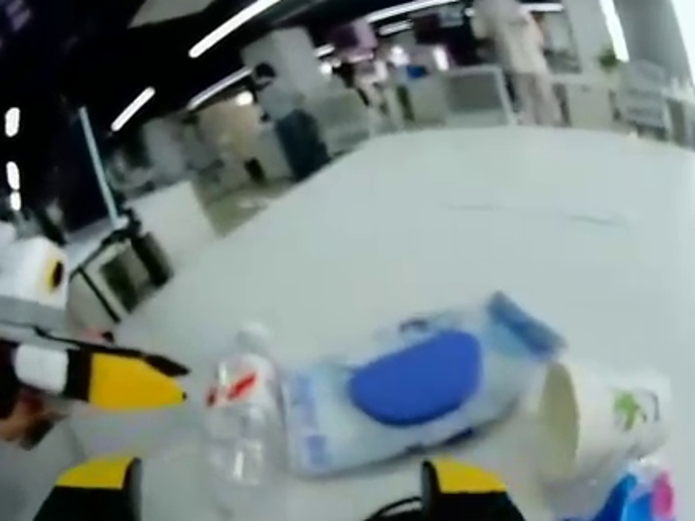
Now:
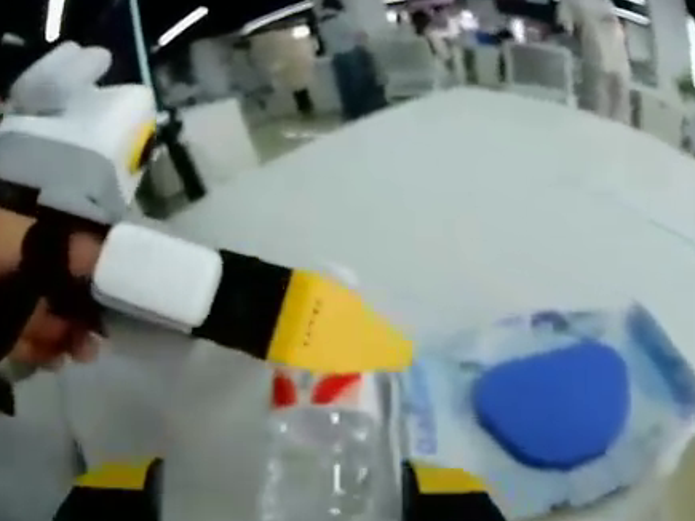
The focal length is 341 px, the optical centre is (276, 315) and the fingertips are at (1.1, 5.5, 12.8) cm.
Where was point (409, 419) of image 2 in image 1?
[296, 409]
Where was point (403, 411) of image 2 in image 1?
[293, 403]
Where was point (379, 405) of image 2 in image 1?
[272, 400]
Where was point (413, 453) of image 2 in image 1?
[301, 432]
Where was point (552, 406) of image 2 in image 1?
[408, 383]
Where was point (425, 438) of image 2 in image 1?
[309, 420]
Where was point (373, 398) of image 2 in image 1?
[268, 397]
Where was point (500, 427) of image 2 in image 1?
[368, 405]
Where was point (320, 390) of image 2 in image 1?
[231, 393]
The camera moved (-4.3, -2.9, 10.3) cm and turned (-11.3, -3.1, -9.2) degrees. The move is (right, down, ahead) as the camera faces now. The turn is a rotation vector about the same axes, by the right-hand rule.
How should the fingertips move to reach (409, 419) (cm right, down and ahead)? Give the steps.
Match in image 1: (296, 409)
Lens distortion: too large to triangulate
Estimated depth ≈ 15.4 cm
Right of the camera ≈ 6.6 cm
Down from the camera ≈ 5.2 cm
Offset = (right, down, depth) − fingertips = (6.6, 5.2, 15.4) − (1.1, 5.5, 12.8) = (5.5, -0.3, 2.6) cm
Between the fingers? no
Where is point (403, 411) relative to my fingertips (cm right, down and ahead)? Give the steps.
Match in image 1: (293, 403)
Lens distortion: too large to triangulate
Estimated depth ≈ 15.7 cm
Right of the camera ≈ 6.4 cm
Down from the camera ≈ 4.8 cm
Offset = (right, down, depth) − fingertips = (6.4, 4.8, 15.7) − (1.1, 5.5, 12.8) = (5.3, -0.7, 2.9) cm
Between the fingers? no
